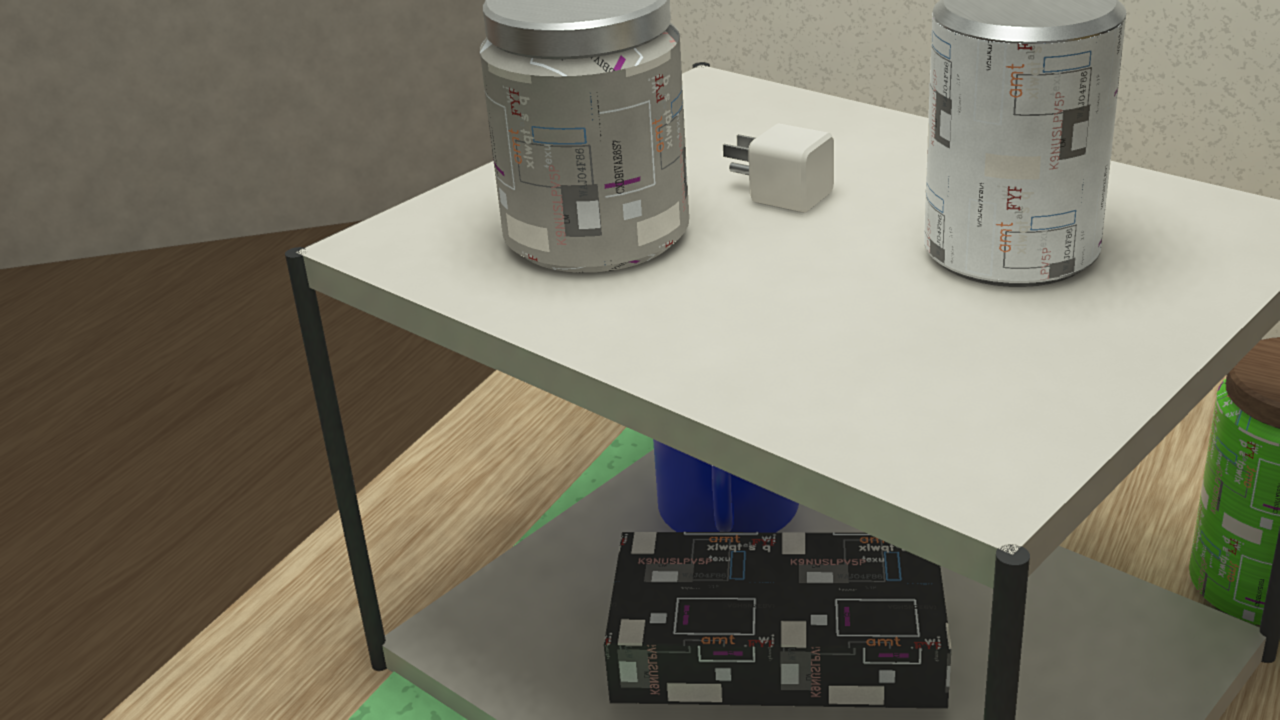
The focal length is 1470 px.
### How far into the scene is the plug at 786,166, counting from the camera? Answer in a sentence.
The camera sees the plug at 786,166 at a depth of 66.9 cm.

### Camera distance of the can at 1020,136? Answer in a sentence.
Judging by eye, the can at 1020,136 is 56.9 cm from the camera.

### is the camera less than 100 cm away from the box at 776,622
Yes

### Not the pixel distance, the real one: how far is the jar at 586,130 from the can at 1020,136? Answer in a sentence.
The Euclidean distance from the jar at 586,130 to the can at 1020,136 measures 17.2 cm.

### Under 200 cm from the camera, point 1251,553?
Yes

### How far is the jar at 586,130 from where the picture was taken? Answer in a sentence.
Measured from the camera, the jar at 586,130 is 60.2 cm away.

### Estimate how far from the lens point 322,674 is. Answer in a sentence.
The estimated depth of point 322,674 from the camera is 80.5 cm.

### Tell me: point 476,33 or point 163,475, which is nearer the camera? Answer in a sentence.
Out of point 476,33 and point 163,475, closest to the camera is point 163,475.

